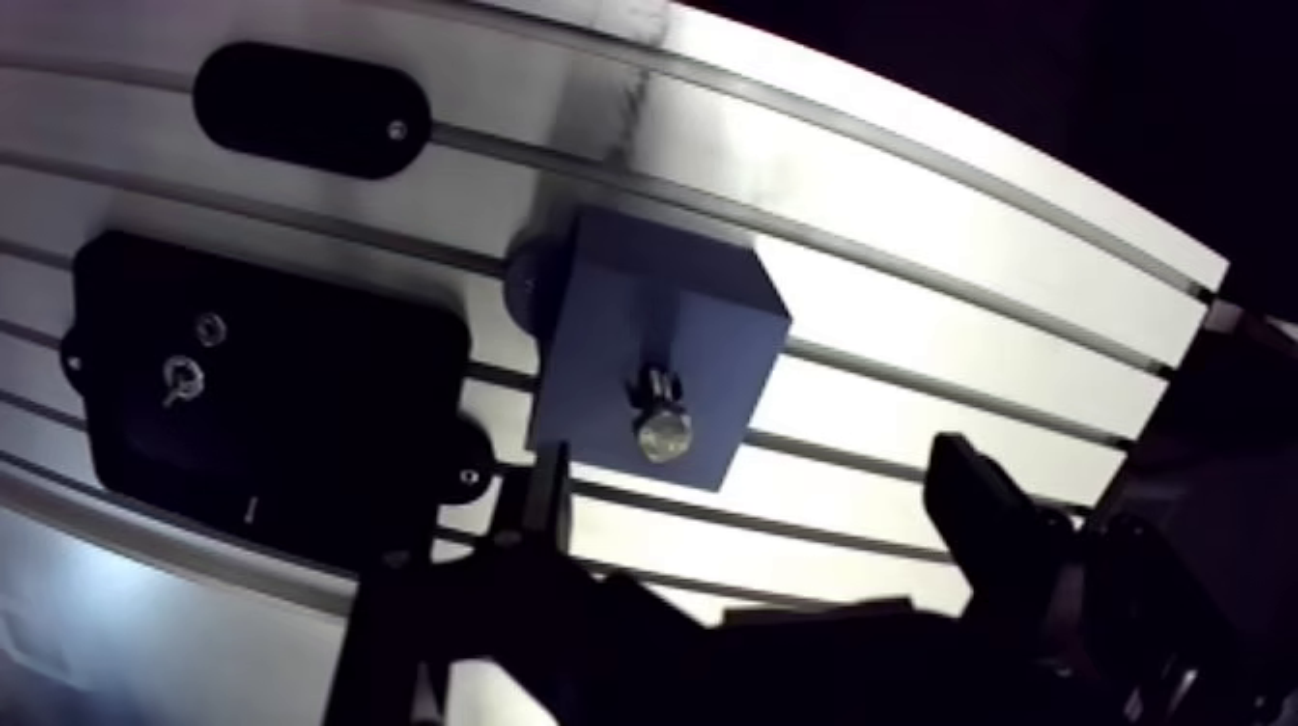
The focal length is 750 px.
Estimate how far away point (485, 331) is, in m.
0.319
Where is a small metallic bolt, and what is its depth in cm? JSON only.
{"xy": [209, 327], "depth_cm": 30.7}
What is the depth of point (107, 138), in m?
0.266
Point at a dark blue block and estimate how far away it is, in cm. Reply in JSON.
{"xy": [673, 306], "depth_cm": 23.8}
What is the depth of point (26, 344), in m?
0.315
